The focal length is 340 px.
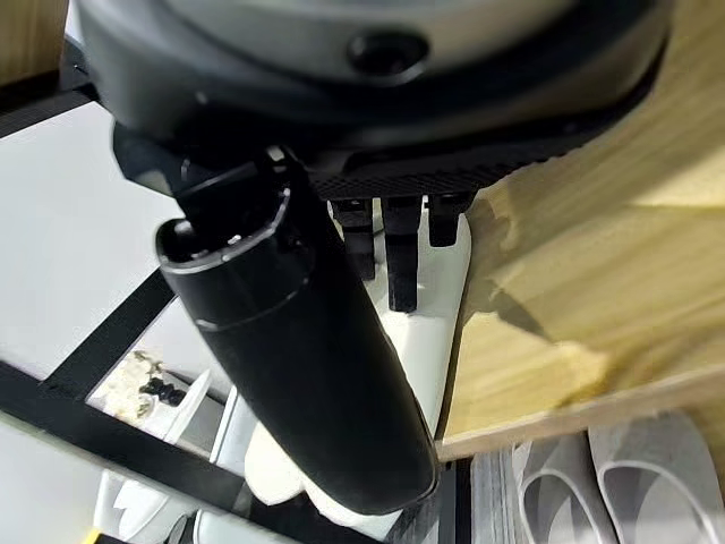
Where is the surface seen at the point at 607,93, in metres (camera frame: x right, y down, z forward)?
(0.035, -0.027, 0.048)

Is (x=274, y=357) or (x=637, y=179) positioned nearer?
(x=274, y=357)

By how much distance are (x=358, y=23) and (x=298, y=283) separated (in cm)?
3.5

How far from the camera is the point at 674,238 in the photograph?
99 mm

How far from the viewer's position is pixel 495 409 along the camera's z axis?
12.4 centimetres

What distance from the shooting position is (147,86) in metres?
0.047

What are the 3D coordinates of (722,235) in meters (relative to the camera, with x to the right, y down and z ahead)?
(0.096, -0.013, 0.090)

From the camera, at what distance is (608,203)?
125mm

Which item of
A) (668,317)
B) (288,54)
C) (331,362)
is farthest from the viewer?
(668,317)

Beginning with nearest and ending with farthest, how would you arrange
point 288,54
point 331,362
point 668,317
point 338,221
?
point 288,54, point 331,362, point 668,317, point 338,221

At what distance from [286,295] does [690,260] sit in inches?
4.30

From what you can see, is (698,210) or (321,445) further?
(698,210)

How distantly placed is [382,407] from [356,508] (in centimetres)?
3.2

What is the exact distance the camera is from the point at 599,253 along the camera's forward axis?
0.118 m

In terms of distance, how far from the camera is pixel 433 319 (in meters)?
0.155

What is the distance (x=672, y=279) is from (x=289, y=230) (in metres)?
0.106

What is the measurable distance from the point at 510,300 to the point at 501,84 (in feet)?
0.382

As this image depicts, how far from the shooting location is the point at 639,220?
0.111m

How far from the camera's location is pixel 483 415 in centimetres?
12.9

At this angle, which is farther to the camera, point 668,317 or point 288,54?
point 668,317

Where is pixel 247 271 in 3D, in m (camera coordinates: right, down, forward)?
(-0.017, -0.002, 0.052)

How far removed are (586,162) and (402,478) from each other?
0.474ft

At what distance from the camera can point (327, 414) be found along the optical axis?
67 millimetres
